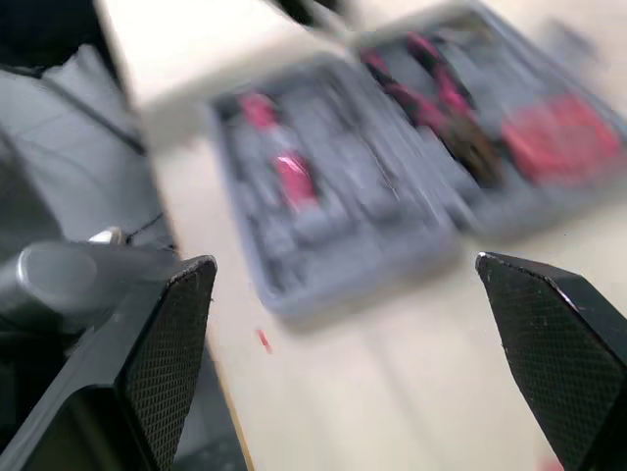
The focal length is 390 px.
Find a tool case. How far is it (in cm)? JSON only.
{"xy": [388, 215], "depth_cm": 23.5}
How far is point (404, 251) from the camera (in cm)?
21.1
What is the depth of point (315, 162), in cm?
27.0
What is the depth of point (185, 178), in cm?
30.5
